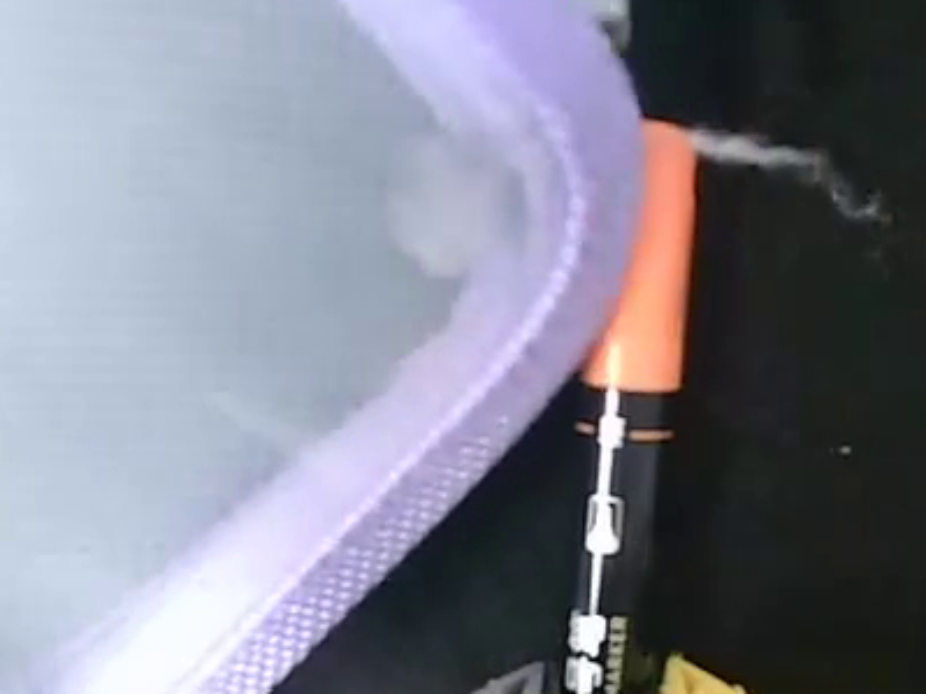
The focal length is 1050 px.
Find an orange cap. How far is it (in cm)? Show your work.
Location: (639, 351)
Edges: (628, 390), (689, 142)
Span in pixels = √((689 - 628)² + (390 - 142)²) = 255 px
Real span ≈ 3.3 cm
Depth = focal length · real span / span in pixels = 1050 · 3.3 / 255 = 13.6 cm
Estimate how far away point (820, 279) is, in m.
0.143
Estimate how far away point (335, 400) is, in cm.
15.3
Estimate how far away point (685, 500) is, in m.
0.154
